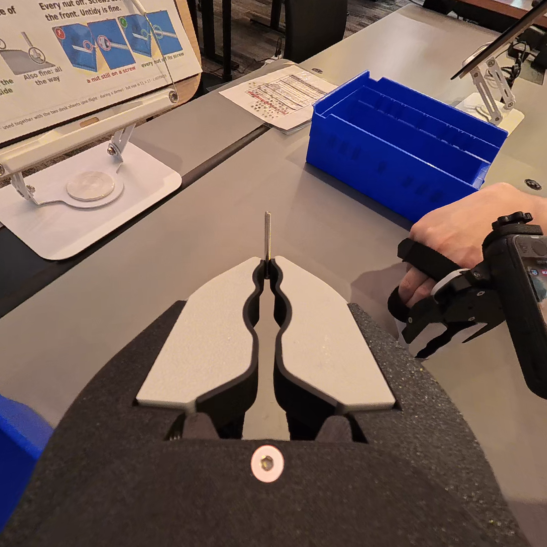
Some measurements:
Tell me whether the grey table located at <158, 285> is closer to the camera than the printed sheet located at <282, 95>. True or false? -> true
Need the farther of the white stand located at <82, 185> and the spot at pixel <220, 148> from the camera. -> The spot at pixel <220, 148>, by depth.
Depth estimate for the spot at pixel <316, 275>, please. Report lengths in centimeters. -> The depth is 37.8 centimeters.
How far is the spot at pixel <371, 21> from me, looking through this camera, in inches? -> The camera is 130.7 inches from the spot at pixel <371, 21>.
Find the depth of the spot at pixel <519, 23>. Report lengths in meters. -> Estimated at 0.569 meters.
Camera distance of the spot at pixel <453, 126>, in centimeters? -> 50.1 centimeters, roughly.
